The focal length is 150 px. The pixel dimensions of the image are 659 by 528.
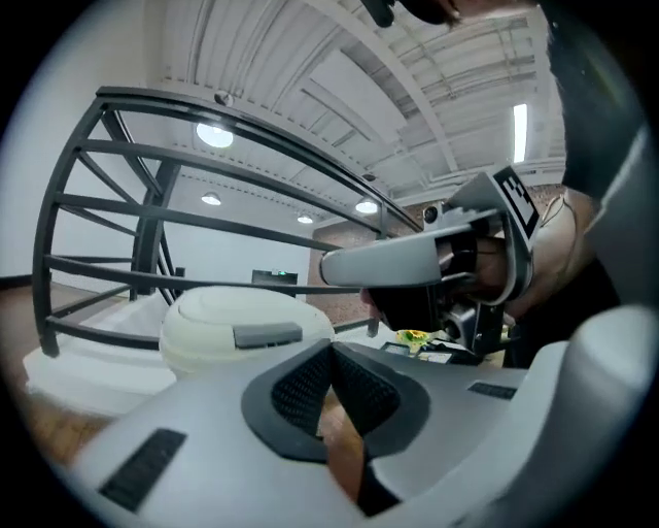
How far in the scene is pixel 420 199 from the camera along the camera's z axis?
380.9cm

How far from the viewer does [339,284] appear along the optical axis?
0.106m

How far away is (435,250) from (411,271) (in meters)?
0.020

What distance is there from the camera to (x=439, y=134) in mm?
1943

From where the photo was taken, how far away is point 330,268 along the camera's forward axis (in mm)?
108

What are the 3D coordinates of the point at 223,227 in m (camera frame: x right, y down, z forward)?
(-0.314, -0.107, 0.399)

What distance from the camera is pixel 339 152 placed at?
10.097 ft

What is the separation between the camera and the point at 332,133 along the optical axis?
8.524 feet

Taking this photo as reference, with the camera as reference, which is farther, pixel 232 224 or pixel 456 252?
pixel 232 224

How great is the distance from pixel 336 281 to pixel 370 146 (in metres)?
3.857

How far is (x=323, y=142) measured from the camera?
9.158 feet

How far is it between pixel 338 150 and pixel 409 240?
3.899 m

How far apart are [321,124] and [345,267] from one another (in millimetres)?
3505

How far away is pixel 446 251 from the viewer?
85 millimetres

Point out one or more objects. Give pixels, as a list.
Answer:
- bin (242, 329)

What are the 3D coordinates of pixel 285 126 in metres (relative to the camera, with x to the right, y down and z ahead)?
(-0.820, -2.497, 2.224)
